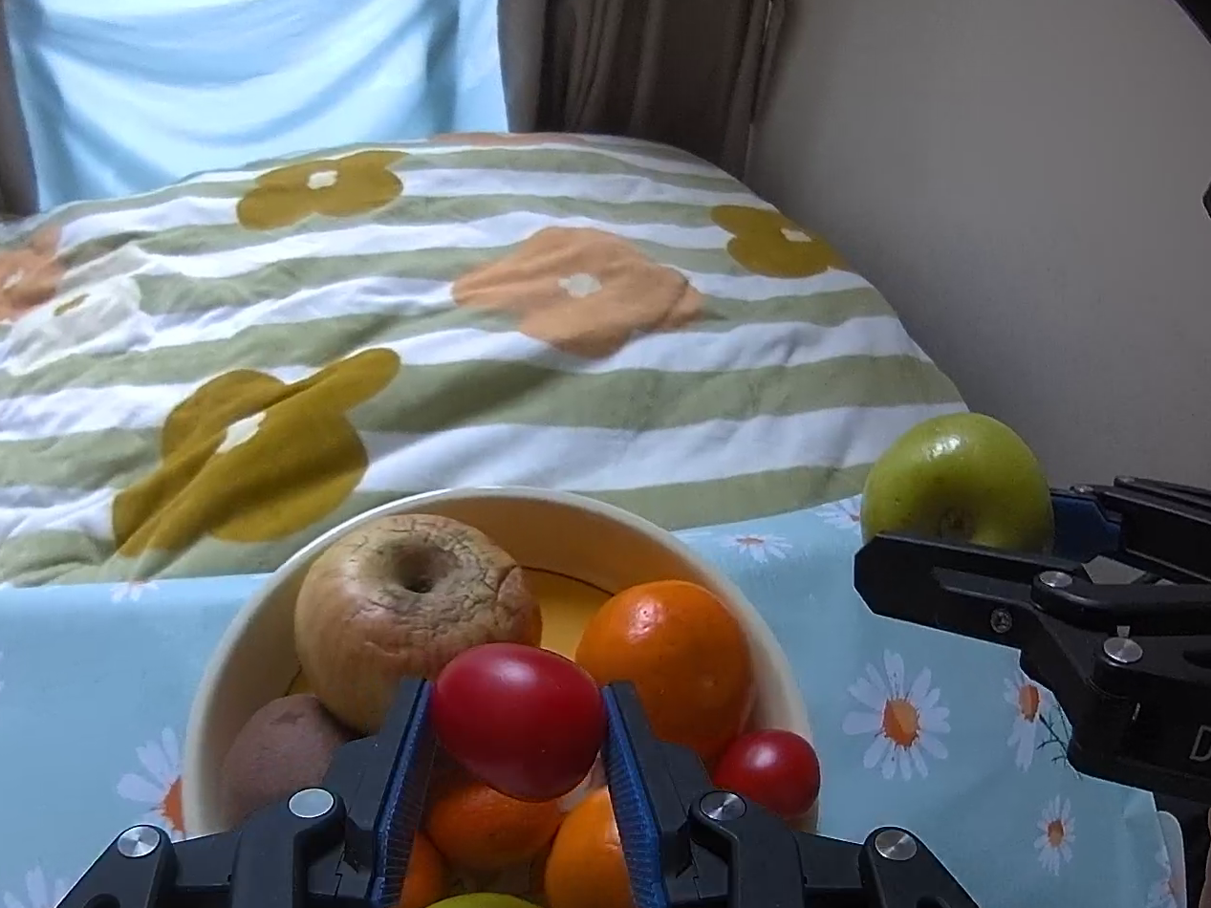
**In the real world, how wide is the red tomato seen at <520, 716>?**
Roughly 3.4 centimeters

**For this image, determine the depth of the bowl.**
Roughly 22.0 centimeters

**Find the distance between the red tomato seen at <520, 716> and the camera.**
Roughly 10.2 centimeters

